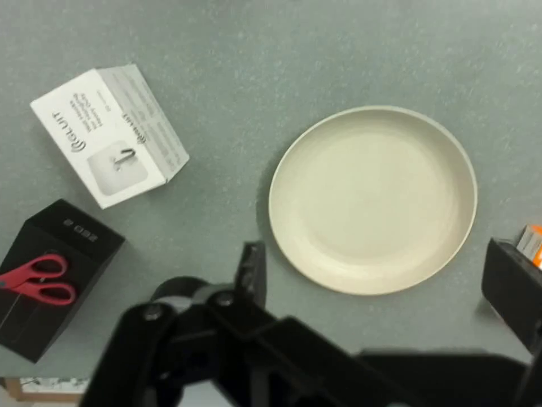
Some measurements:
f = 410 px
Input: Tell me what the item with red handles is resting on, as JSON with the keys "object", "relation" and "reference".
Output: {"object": "red-handled scissors", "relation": "on", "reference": "black box"}
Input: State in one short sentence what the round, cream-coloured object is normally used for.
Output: It is normally used for serving or eating food.
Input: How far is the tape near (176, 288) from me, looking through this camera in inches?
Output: 22.7 in.
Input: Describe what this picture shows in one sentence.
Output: A robot's black gripper is over a grey speckled surface that holds an empty cream plate, a white box, red-handled scissors on a black box, and another dark object at the right edge.
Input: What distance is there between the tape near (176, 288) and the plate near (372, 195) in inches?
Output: 11.6 in.
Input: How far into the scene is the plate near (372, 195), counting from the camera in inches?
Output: 20.9 in.
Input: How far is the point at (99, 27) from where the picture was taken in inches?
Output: 19.3 in.
